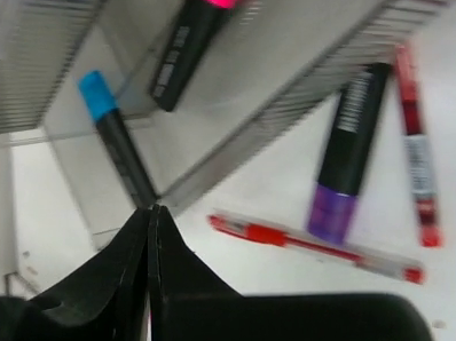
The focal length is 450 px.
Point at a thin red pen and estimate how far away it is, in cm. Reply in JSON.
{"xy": [399, 268], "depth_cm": 24.7}
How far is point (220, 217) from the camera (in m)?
0.34
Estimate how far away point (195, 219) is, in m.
0.36
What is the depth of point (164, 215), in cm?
13.3
